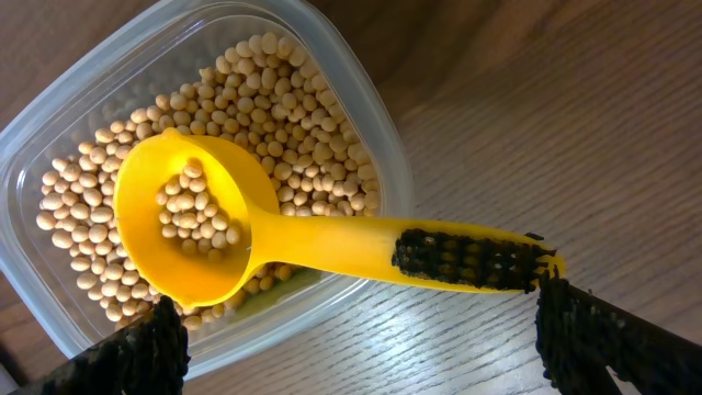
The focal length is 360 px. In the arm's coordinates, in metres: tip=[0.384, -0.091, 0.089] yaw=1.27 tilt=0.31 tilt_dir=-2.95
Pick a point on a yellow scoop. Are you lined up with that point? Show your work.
Yellow scoop: pixel (337, 245)
Spot straight below the gripper: (360, 281)
Gap right in the image ≈ -0.008 m
Gap up in the image ≈ 0.014 m
Image right, in the arm's axes = (cos(yaw), sin(yaw)) = (cos(1.27), sin(1.27)) = (0.296, 0.955)
Image up, in the arm's axes = (-sin(yaw), cos(yaw)) = (-0.955, 0.296)
Move = gap right * image right + gap up * image up = -0.008 * (0.296, 0.955) + 0.014 * (-0.955, 0.296) = (-0.016, -0.003) m
New position = tip + move = (0.384, -0.091) + (-0.016, -0.003) = (0.368, -0.094) m
Distance to move = sqrt((-0.016)^2 + (-0.003)^2) = 0.016 m
Lined up (within 0.02 m)? 0.016 < 0.02, so yes
